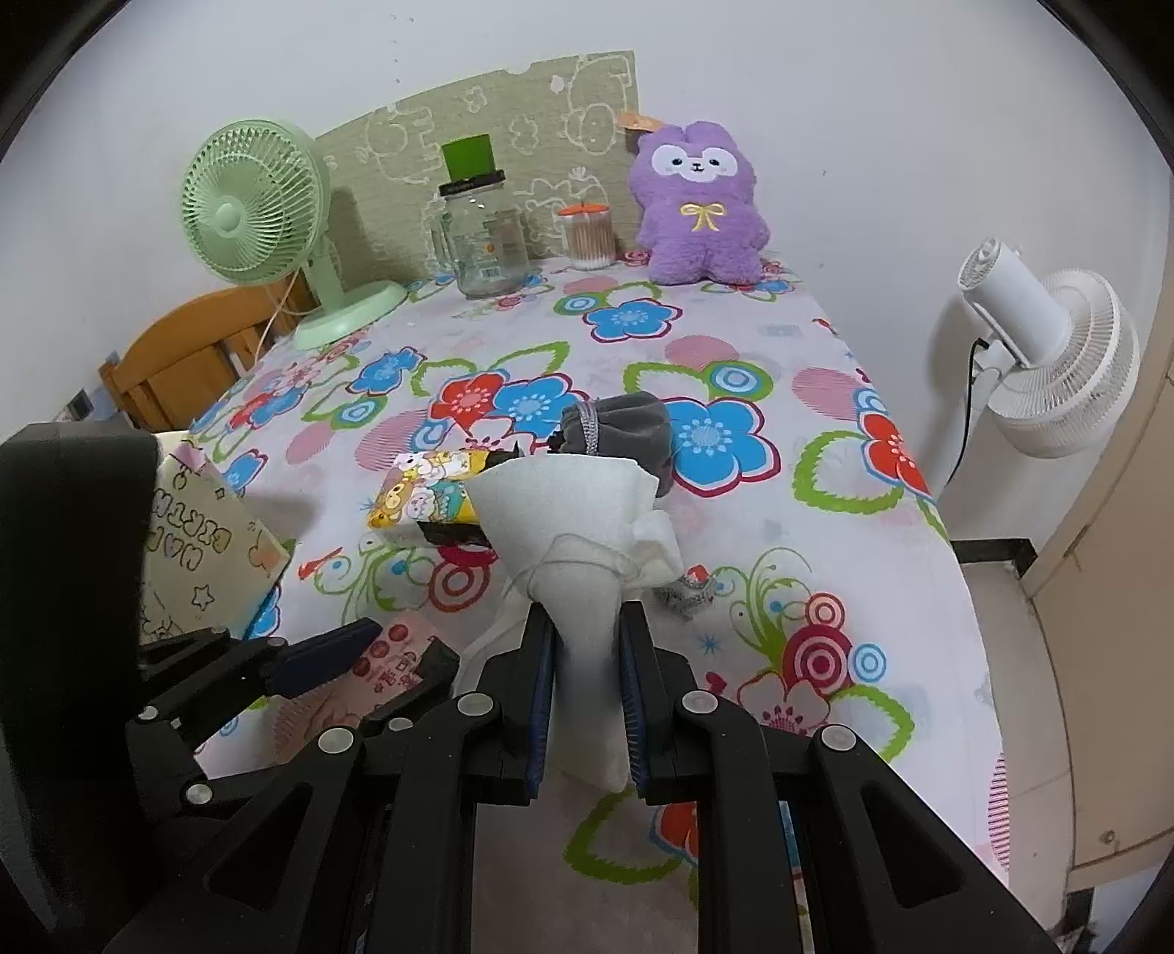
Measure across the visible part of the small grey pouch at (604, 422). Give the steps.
Real span ≈ 5.3 cm
Opposite edges: (568, 406), (671, 453)
Span in pixels = √((671 - 568)² + (453 - 406)²) = 113 px
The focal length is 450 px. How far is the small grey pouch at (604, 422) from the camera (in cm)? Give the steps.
Depth = focal length × real span / span in pixels = 450 × 5.3 / 113 = 21.1 cm
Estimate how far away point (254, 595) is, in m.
0.193
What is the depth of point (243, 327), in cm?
62.1
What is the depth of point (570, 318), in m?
0.378
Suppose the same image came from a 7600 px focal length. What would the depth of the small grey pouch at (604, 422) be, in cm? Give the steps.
Depth = focal length × real span / span in pixels = 7600 × 5.3 / 113 = 356.5 cm
